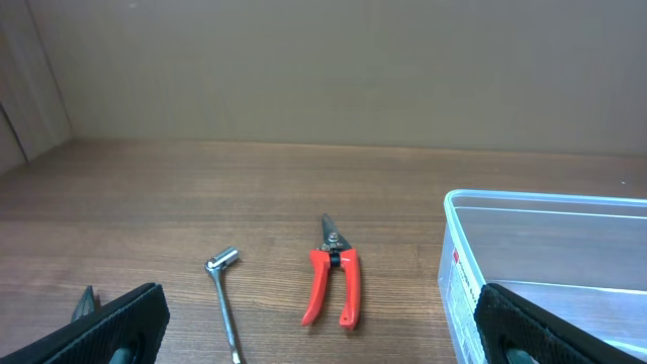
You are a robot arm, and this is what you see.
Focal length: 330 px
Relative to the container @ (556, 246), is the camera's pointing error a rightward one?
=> no
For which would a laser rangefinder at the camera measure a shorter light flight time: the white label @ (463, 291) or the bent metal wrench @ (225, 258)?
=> the white label
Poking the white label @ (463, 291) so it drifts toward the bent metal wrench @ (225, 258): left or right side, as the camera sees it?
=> right
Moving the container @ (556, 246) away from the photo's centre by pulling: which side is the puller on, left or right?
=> right
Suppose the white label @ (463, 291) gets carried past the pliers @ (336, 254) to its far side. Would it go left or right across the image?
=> left
